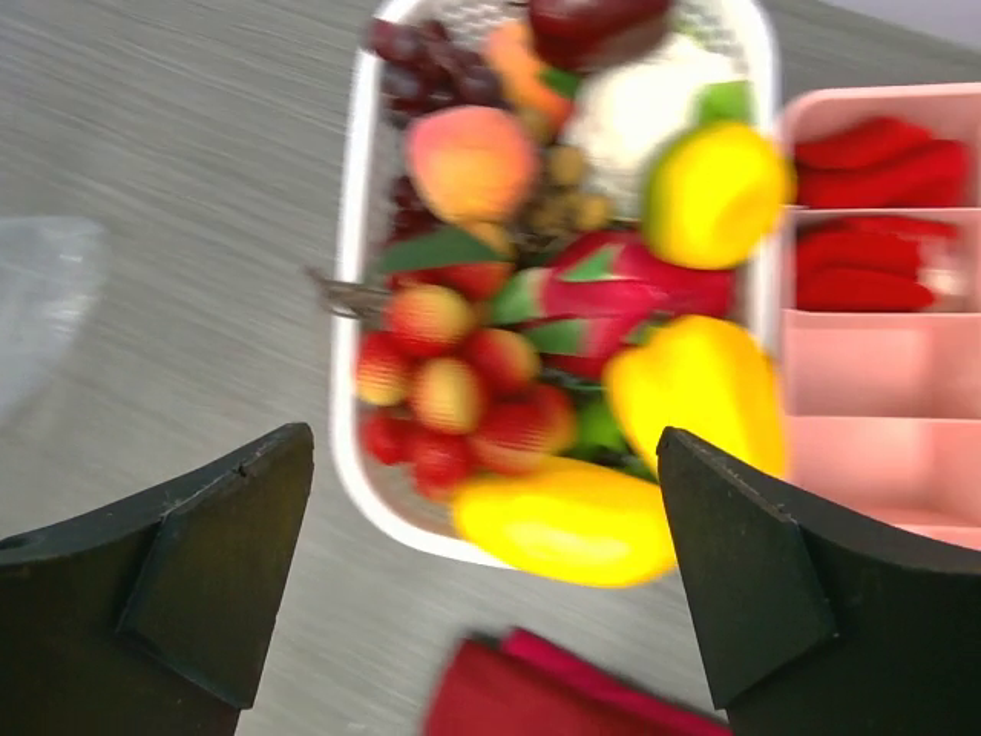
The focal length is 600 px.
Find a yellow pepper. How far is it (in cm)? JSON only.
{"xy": [699, 376], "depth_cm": 27.3}
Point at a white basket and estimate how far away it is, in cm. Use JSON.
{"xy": [733, 26], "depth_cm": 34.3}
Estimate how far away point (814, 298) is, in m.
0.344
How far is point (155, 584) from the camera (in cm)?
8.1
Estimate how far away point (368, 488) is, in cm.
34.8
